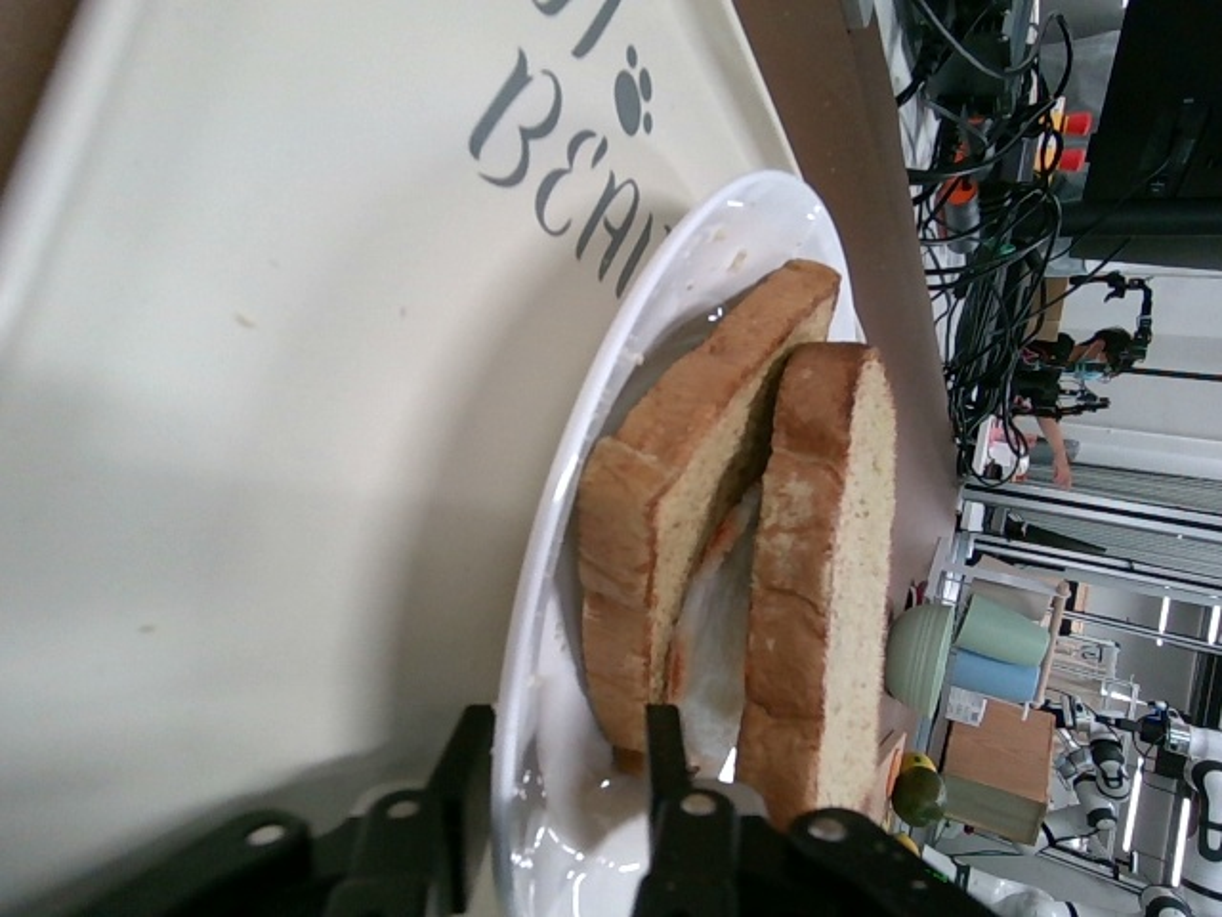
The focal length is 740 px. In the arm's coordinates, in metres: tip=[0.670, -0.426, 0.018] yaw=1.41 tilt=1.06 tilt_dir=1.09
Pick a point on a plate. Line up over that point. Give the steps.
Plate: pixel (569, 831)
Going straight down, the gripper lands at: (564, 744)
Error right in the picture ≈ -0.005 m
Error up in the picture ≈ -0.021 m
Picture right, in the arm's axes = (cos(yaw), sin(yaw)) = (cos(1.41), sin(1.41)) = (0.160, 0.987)
Picture up, in the arm's axes = (-sin(yaw), cos(yaw)) = (-0.987, 0.160)
Move = error right × picture right + error up × picture up = -0.005 × (0.160, 0.987) + (-0.021) × (-0.987, 0.160) = (0.020, -0.008) m
Goal = tip + move = (0.670, -0.426) + (0.020, -0.008) = (0.690, -0.434) m
Length of the move = √(0.020² + (-0.008)²) = 0.022 m
Lined up before moving (within 0.02 m)? 0.022 ≥ 0.02, so no
